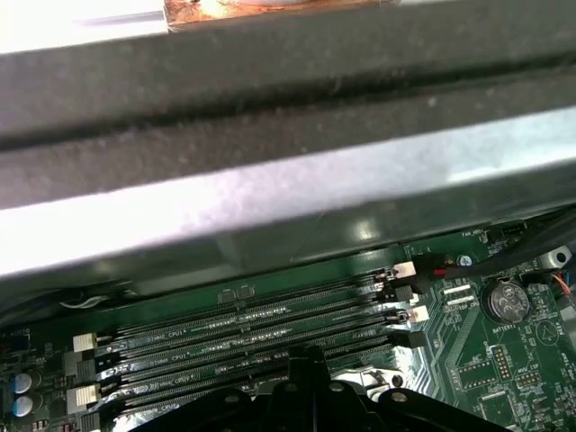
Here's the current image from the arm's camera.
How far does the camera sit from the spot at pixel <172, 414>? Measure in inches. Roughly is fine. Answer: 4 inches.
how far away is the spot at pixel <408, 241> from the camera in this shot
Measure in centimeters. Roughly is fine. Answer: 18 centimeters.
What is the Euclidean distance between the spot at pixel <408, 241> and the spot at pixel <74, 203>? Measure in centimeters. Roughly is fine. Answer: 18 centimeters.
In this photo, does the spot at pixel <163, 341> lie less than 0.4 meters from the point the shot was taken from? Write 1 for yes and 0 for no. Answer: 1
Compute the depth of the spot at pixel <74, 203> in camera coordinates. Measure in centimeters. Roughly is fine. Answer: 3 centimeters.
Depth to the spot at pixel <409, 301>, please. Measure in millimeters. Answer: 171 millimeters.
